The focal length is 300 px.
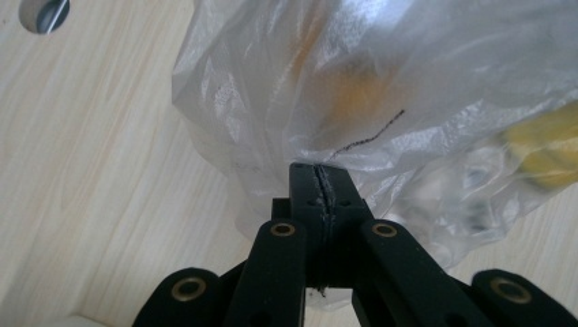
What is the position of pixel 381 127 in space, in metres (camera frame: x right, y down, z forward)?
(0.042, -0.017, 0.136)

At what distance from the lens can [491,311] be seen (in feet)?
0.180

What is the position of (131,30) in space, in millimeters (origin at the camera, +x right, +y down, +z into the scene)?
(-142, -120, 265)

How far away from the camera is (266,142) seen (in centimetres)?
16.7

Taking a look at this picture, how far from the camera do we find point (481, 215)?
215mm

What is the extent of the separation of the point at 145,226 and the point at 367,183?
0.189 metres

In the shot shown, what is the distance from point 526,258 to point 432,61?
0.184 metres

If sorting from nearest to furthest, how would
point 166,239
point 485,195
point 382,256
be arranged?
point 382,256 < point 485,195 < point 166,239

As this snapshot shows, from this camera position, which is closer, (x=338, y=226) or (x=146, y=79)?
(x=338, y=226)

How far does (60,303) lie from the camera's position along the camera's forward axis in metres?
0.241

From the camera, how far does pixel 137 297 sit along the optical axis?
238mm

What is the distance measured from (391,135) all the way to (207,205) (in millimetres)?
162

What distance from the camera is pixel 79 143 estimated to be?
0.255 metres

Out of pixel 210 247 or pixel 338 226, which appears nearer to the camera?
pixel 338 226

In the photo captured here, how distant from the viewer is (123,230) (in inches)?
9.62

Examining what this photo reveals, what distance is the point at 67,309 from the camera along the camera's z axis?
24.0 centimetres

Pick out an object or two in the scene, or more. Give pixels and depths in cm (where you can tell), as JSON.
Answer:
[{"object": "bag", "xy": [382, 87], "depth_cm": 14.0}, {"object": "film", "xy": [318, 121]}]

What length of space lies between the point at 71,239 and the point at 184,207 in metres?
0.100
